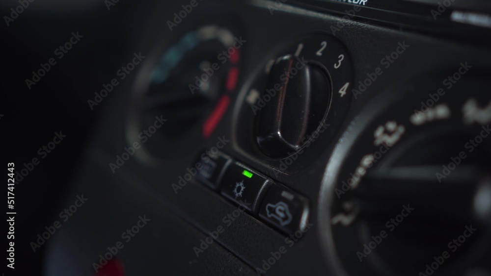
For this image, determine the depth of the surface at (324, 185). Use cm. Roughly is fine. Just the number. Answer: 24
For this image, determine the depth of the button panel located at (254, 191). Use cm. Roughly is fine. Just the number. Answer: 26
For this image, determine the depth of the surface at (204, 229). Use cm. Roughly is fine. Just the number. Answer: 28
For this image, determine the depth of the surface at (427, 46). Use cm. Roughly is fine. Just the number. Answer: 23
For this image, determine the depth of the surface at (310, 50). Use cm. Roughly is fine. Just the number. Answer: 26
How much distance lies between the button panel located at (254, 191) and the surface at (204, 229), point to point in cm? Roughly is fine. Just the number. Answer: 3
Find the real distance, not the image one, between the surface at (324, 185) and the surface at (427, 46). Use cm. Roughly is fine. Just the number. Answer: 6
